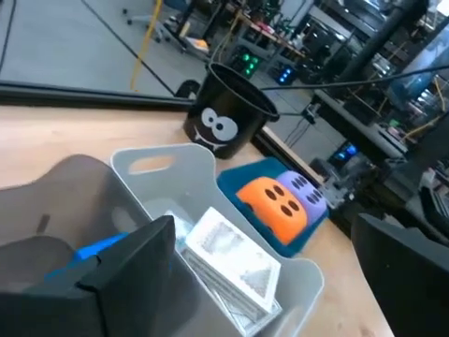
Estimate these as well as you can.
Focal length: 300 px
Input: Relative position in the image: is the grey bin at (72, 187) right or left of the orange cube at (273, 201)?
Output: left
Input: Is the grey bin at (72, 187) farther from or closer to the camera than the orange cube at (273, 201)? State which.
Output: closer
